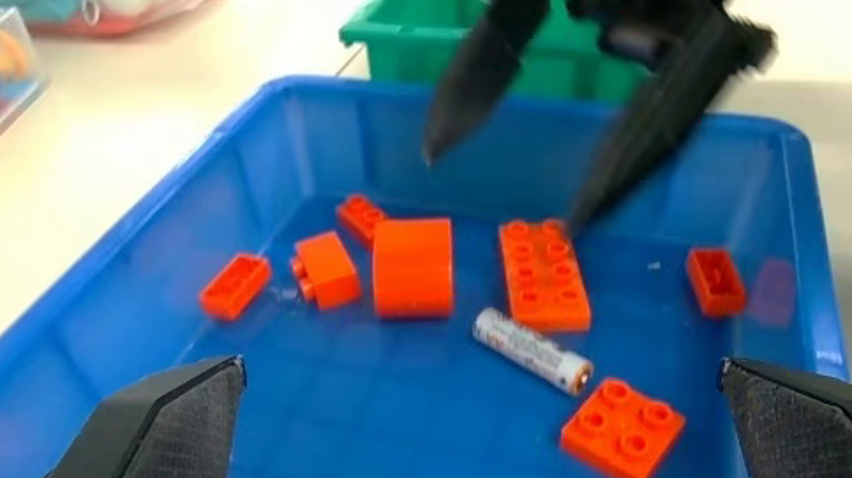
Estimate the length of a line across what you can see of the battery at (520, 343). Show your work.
Real span: about 4.8 cm
Opposite edges: (476, 318), (588, 382)
Span in the image = sqrt((588 - 476)^2 + (382 - 318)^2) = 129 px
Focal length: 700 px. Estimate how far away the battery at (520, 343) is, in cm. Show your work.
Distance = focal length * real span / span in the image = 700 * 4.8 / 129 = 26.0 cm
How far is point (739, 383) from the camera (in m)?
0.10
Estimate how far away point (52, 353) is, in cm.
21.1
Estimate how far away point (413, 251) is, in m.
0.26
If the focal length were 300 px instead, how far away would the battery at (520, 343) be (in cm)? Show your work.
Distance = focal length * real span / span in the image = 300 * 4.8 / 129 = 11.2 cm
